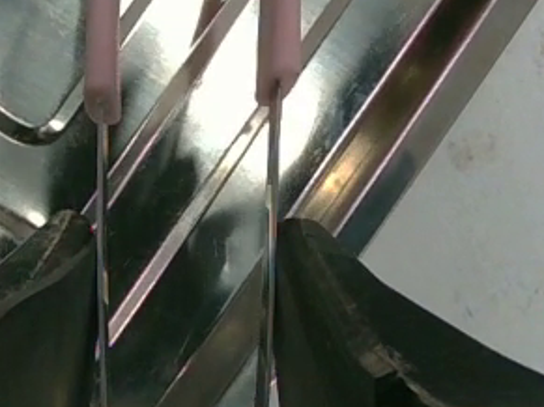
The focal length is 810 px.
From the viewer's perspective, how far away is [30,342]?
0.291 feet

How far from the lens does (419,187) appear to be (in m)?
0.236

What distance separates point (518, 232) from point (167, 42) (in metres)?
0.116

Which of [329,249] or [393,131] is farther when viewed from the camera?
[393,131]

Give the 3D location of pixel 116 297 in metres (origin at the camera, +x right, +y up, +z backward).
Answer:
(-0.043, -0.026, -0.224)

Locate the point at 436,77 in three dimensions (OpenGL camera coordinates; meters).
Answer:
(0.044, 0.034, -0.222)

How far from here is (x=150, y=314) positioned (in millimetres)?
226

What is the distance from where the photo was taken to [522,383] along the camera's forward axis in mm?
76

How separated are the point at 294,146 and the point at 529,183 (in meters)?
0.071

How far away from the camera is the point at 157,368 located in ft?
0.751

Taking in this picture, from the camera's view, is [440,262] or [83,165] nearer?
[83,165]

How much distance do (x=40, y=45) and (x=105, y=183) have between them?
4.1cm

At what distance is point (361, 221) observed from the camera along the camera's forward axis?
225mm

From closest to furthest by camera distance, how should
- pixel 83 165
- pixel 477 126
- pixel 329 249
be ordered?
pixel 329 249 < pixel 83 165 < pixel 477 126

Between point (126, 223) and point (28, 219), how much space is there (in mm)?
26

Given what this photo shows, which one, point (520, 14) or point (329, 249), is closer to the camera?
point (329, 249)

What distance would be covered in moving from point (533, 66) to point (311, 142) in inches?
2.70

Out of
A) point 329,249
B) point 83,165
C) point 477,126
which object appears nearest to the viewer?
point 329,249

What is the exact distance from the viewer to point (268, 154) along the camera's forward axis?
20.8 cm

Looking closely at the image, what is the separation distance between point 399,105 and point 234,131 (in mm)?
46

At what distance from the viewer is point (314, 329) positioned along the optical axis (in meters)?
0.097

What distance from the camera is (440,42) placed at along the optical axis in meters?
0.224

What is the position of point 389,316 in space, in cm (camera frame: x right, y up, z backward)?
(1.3, -1.3, -9.6)
